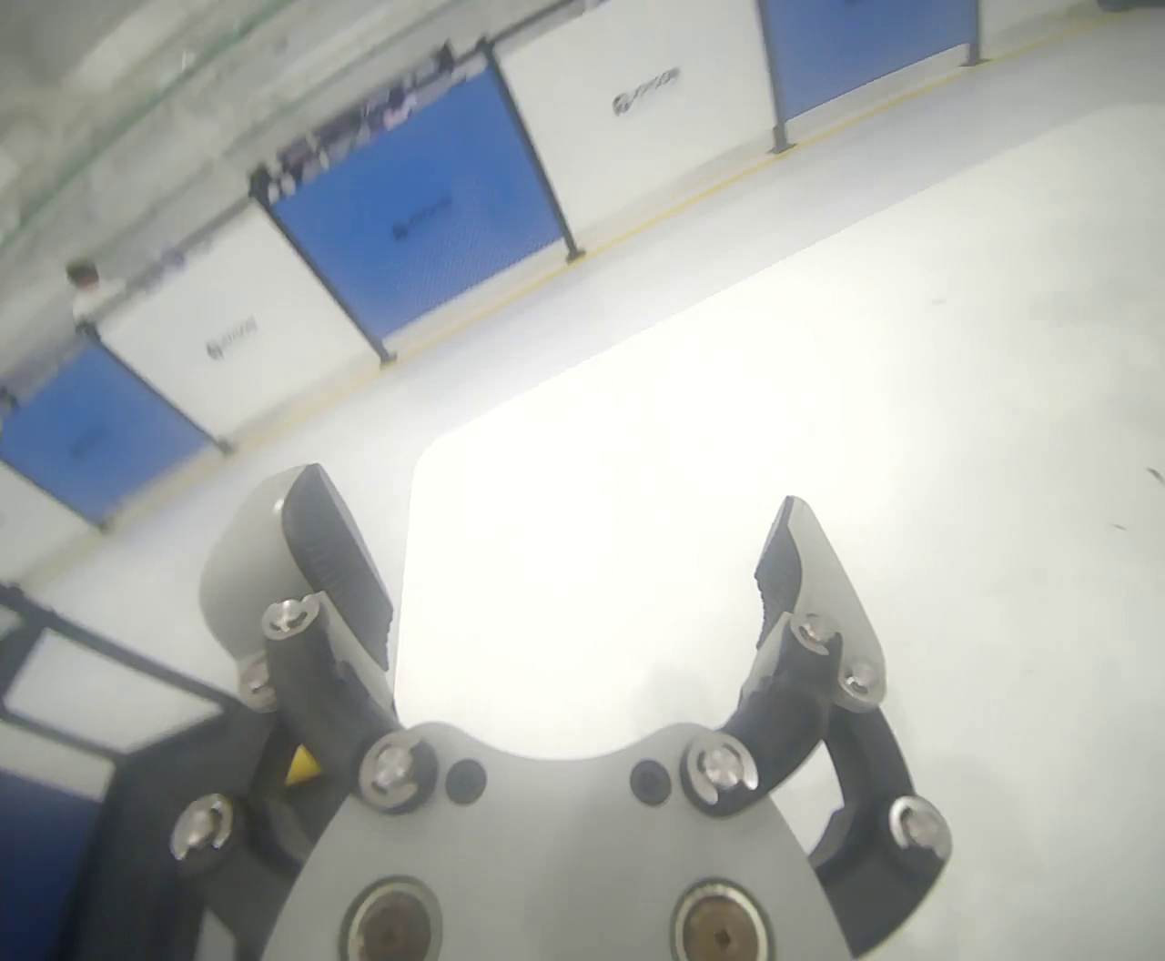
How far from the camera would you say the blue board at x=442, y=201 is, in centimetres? Looks like 216.4 centimetres.
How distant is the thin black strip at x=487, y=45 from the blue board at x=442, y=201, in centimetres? Just about 66.1 centimetres.
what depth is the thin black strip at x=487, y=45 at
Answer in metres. 1.855 metres or so.
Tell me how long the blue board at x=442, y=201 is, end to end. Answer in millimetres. Approximately 1296 millimetres.
